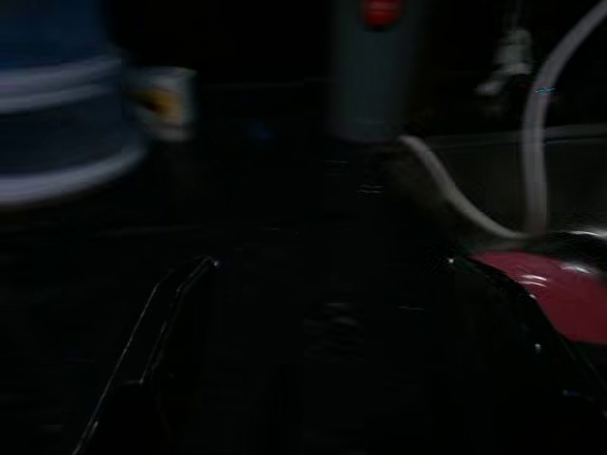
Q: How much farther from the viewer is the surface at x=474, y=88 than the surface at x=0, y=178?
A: 0.27 m
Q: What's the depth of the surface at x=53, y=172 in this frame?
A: 0.40 m
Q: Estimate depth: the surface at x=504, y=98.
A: 0.63 m
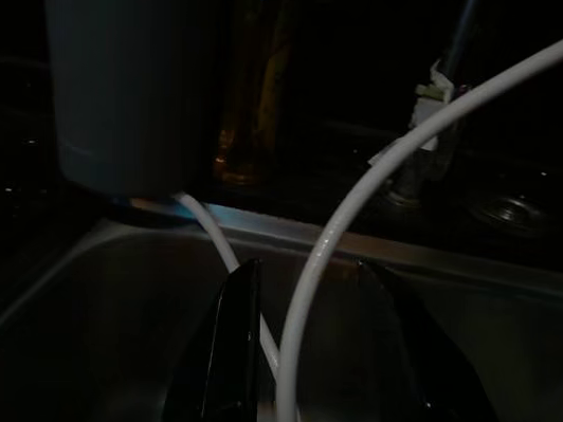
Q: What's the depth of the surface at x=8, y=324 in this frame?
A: 0.25 m
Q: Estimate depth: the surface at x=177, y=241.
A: 0.36 m
